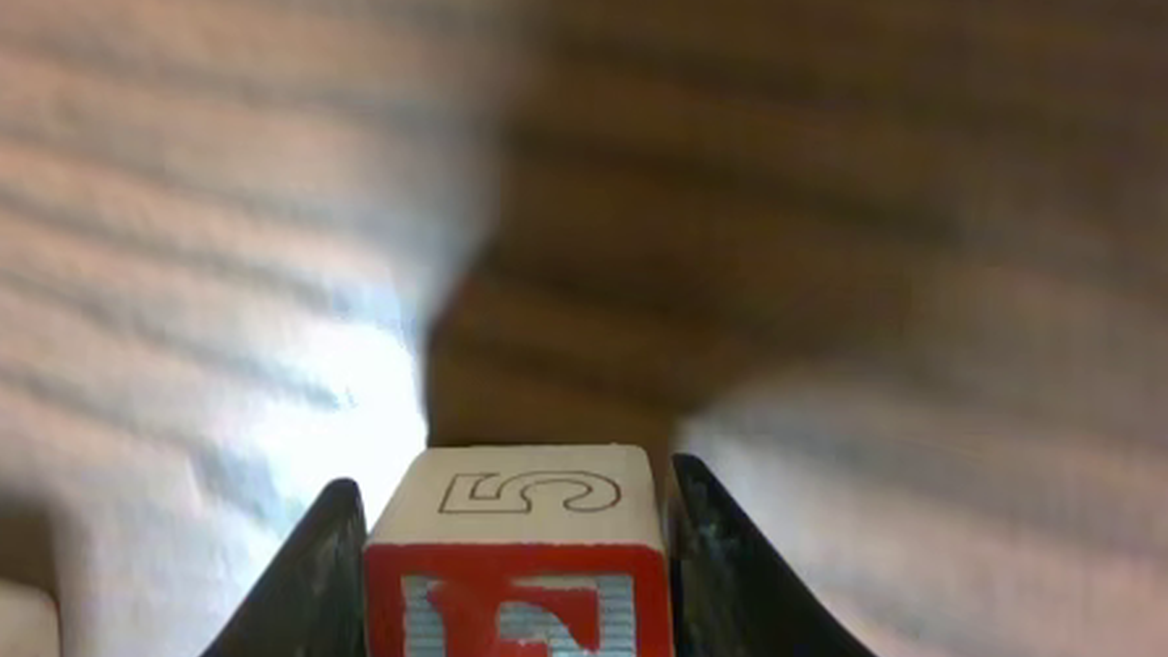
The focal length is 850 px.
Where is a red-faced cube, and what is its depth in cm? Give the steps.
Location: (514, 548)
Edge pixels: (367, 575), (666, 575)
Size in pixels = 666 − 367 = 299 px
Physical size ≈ 2.8 cm
Distance from the camera = focal length × physical size / size in pixels = 850 × 2.8 / 299 = 8.0 cm
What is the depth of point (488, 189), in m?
0.10
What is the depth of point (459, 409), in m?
0.11
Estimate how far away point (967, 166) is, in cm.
9.6
